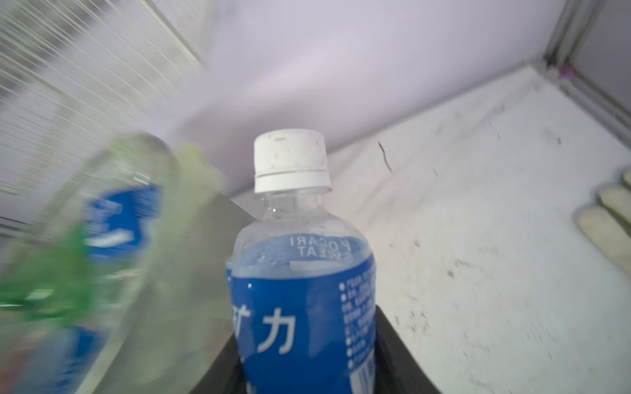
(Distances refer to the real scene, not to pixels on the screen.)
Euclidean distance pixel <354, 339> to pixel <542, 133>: 452 mm
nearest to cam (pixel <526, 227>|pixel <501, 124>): pixel <526, 227>
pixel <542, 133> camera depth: 335 mm
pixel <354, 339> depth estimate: 57 mm
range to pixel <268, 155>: 77 mm
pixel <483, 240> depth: 309 mm
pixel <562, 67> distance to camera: 392 mm
